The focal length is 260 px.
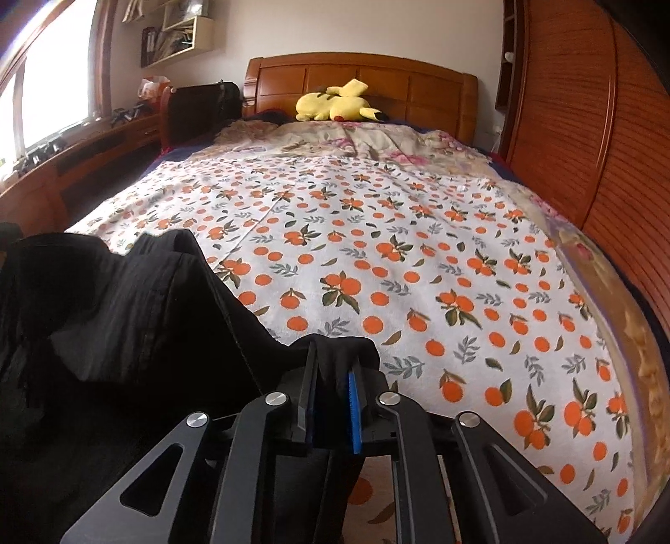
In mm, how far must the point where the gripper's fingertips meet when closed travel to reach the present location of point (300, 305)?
153

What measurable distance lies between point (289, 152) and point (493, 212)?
72.9 centimetres

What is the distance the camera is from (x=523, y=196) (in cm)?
48.6

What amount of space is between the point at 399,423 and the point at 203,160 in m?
1.061

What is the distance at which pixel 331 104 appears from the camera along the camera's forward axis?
1166 mm

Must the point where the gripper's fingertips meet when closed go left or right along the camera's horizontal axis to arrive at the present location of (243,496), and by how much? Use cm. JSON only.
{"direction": "left", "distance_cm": 2.1}

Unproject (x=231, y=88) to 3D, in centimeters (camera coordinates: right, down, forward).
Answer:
(-66.2, -124.8, 118.3)

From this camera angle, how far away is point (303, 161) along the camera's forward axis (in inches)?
28.82

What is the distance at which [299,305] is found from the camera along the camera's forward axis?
276 millimetres

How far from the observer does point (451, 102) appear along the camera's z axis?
3.835ft

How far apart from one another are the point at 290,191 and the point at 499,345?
482 millimetres

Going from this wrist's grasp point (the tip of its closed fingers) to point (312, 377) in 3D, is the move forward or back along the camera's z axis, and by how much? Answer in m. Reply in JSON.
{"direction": "back", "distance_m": 0.040}

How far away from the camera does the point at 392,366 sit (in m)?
0.222

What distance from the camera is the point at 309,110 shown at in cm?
118.2

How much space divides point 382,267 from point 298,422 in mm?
284

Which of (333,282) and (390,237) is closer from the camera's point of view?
(333,282)

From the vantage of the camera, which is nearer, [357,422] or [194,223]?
[357,422]

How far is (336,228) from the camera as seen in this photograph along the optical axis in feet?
1.340

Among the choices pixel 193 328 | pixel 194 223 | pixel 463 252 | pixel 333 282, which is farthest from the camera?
pixel 194 223

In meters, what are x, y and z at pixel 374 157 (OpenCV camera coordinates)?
(0.138, -0.449, 0.821)

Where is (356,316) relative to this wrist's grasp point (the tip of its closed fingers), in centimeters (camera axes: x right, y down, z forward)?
(2.1, -0.3, 13.9)

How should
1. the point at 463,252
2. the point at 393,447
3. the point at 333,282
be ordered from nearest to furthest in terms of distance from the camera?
the point at 393,447
the point at 333,282
the point at 463,252

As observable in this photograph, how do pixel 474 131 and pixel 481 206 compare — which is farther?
pixel 474 131

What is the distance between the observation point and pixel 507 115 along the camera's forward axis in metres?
0.884

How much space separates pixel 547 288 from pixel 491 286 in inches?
3.83

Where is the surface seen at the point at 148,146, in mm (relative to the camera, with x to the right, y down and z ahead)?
(-1167, -865, 1116)

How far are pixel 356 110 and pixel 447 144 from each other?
0.511m
